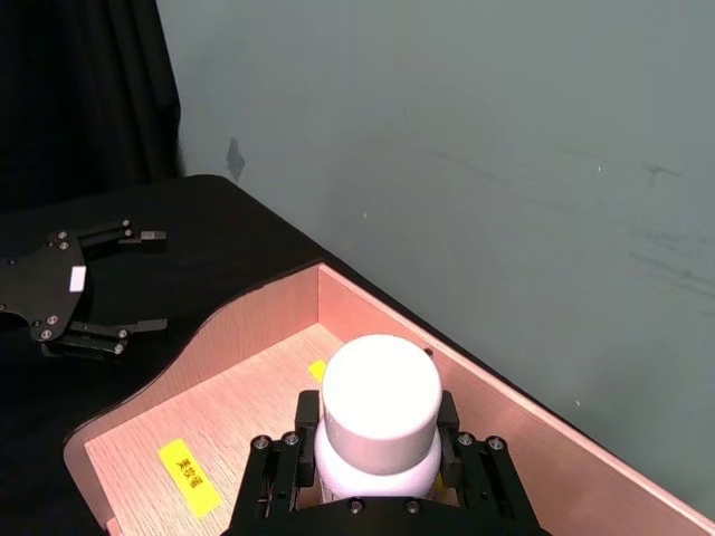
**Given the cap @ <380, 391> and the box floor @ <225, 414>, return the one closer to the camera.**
cap

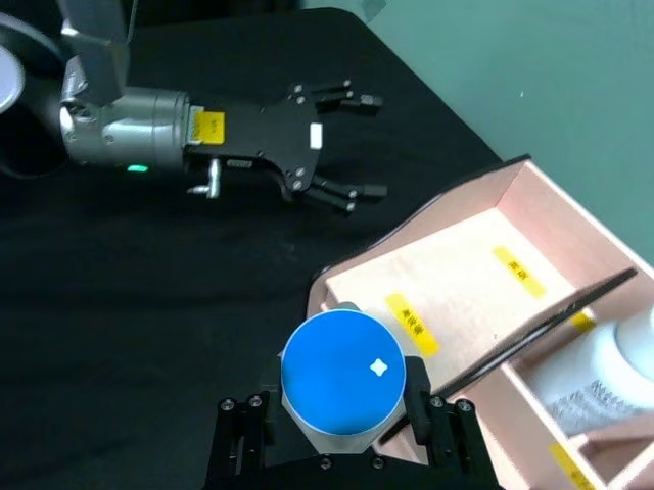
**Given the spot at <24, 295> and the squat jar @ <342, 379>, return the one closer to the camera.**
squat jar @ <342, 379>

